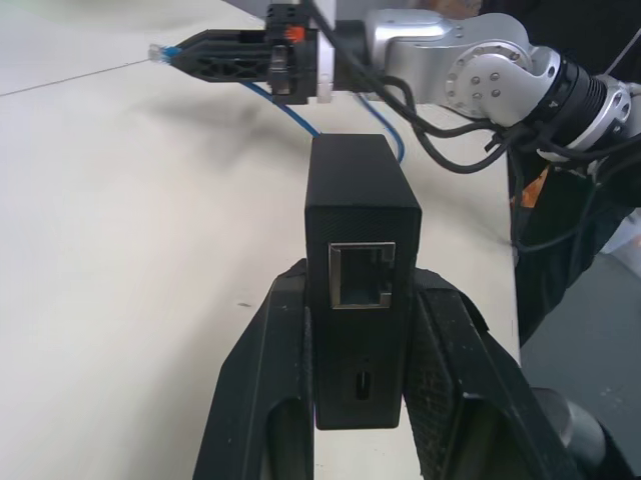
<question>How much jaw opening does the black box at (361, 271) require, in cm? Digits only.</question>
<answer>1.9</answer>
<question>Roughly how long would you say the black box at (361, 271) is, in cm? Digits only.</question>
<answer>7.1</answer>
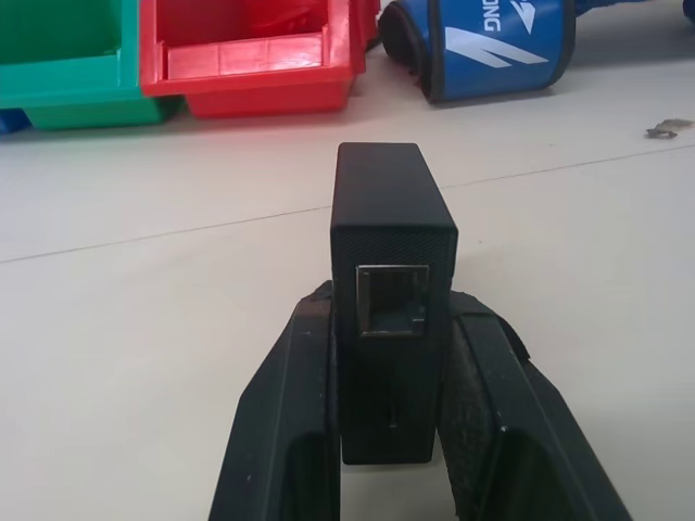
<question>How much jaw opening does the small black box at (390, 271) require, in cm? Digits only.</question>
<answer>1.9</answer>
<question>Roughly how long would you say the small black box at (390, 271) is, in cm? Digits only.</question>
<answer>7.2</answer>
